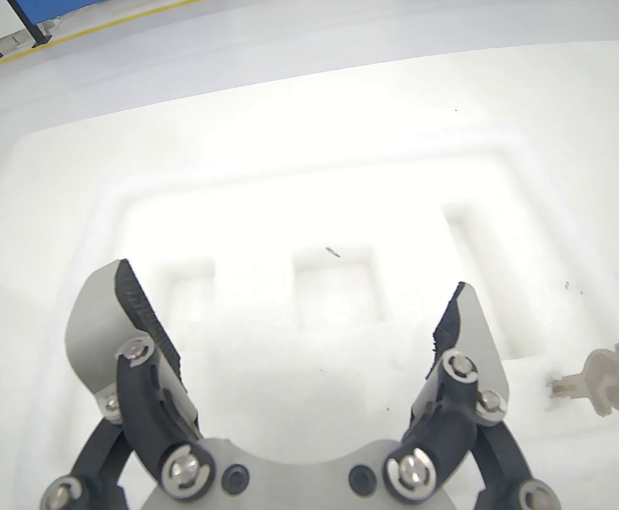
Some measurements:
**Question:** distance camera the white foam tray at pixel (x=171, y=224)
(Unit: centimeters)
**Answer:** The depth is 19.6 cm.

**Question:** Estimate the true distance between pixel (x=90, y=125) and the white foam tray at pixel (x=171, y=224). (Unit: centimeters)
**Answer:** Best guess: 24.3 cm.

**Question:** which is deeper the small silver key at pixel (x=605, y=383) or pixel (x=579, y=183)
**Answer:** It's pixel (x=579, y=183).

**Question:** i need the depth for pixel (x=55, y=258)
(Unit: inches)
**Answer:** 9.2 in or so.

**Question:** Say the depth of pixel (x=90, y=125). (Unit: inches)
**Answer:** Roughly 13.0 in from the viewpoint.

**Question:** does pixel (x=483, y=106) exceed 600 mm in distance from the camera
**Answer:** No.

